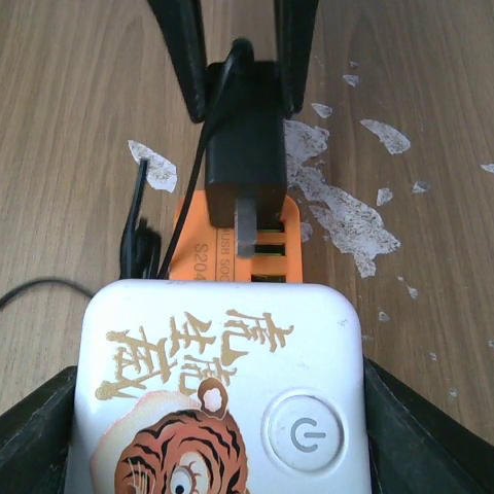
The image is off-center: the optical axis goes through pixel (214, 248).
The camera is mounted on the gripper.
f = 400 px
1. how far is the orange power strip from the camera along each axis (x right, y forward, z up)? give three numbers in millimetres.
(-3, 150, -2)
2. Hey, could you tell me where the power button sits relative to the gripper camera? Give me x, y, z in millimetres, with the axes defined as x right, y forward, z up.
(16, 72, -33)
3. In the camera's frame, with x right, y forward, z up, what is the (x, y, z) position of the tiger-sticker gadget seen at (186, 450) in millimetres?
(-5, 72, -36)
